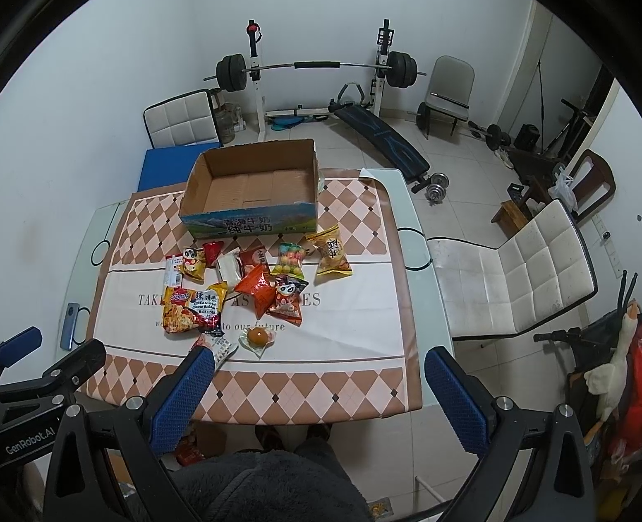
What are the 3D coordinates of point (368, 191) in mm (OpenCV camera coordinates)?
(139, -204, 720)

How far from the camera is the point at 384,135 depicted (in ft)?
5.658

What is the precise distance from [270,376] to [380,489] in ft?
3.264

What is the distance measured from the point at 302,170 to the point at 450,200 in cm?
139.0

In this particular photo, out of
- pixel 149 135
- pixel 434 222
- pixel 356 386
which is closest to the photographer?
pixel 356 386

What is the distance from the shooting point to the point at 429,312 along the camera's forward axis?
1.830 ft

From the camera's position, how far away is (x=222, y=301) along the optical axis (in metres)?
0.546

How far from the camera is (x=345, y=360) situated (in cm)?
50.3

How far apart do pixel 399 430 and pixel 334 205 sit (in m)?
1.068

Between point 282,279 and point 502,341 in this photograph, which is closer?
point 282,279

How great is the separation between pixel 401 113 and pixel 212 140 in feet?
6.391

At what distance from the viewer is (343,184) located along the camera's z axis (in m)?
0.728

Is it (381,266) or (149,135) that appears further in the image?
(149,135)

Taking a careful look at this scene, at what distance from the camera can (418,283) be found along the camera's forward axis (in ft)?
1.953

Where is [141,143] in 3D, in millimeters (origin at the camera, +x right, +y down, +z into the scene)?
(-935, -634, 991)

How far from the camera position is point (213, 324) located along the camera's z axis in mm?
507

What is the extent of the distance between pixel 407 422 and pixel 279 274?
1012 millimetres

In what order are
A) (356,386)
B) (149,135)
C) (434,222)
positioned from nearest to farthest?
1. (356,386)
2. (149,135)
3. (434,222)

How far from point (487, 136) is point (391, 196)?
251.6 centimetres

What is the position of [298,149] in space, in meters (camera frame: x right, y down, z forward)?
(-0.063, -0.323, 0.687)

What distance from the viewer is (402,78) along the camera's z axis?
4.721ft

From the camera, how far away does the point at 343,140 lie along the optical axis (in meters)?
1.964
